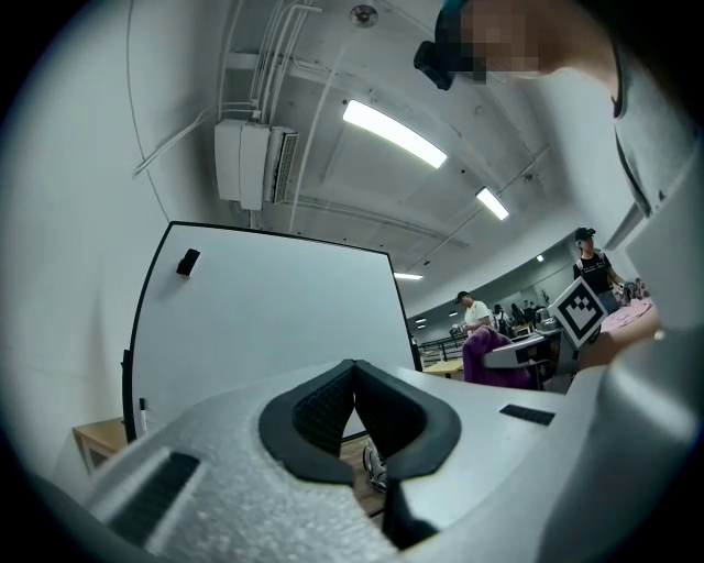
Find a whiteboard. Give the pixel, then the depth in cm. [264, 320], 55 centimeters
